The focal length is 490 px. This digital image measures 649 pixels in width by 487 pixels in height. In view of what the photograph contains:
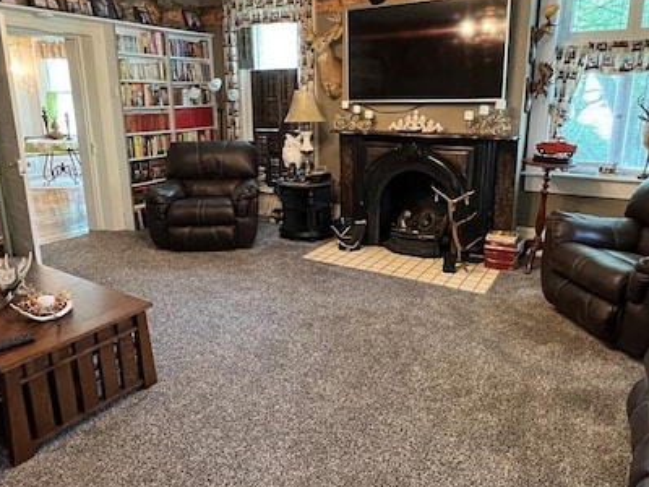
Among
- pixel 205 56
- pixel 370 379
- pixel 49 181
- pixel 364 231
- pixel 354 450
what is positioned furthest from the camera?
pixel 49 181

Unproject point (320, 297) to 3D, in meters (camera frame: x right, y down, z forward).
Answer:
(-0.02, 0.37, 3.41)

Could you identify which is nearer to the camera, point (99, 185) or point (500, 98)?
point (500, 98)

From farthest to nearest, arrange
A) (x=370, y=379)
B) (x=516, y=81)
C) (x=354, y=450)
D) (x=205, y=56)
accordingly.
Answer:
(x=205, y=56), (x=516, y=81), (x=370, y=379), (x=354, y=450)

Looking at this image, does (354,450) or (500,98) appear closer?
(354,450)

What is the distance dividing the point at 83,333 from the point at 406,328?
5.71ft

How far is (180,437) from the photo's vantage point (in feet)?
6.82

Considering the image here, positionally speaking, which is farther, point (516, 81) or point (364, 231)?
point (364, 231)

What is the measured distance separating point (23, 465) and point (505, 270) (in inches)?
131

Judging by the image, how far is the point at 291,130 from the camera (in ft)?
17.4

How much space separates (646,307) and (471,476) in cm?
138

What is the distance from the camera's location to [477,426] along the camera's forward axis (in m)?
2.09

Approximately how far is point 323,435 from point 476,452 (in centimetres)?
61

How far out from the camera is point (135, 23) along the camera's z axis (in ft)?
16.1

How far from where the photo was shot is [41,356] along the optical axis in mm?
1948

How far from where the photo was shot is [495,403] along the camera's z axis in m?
2.24

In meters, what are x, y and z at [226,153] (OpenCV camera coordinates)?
(-0.97, -0.90, 4.82)

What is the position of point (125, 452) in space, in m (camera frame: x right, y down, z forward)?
(-0.78, 0.82, 2.01)

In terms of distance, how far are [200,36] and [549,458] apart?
17.8 feet

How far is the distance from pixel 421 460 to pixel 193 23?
538 cm

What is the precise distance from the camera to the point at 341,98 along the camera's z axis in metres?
4.76

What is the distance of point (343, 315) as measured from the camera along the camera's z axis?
10.3 ft

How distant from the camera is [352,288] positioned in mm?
3584
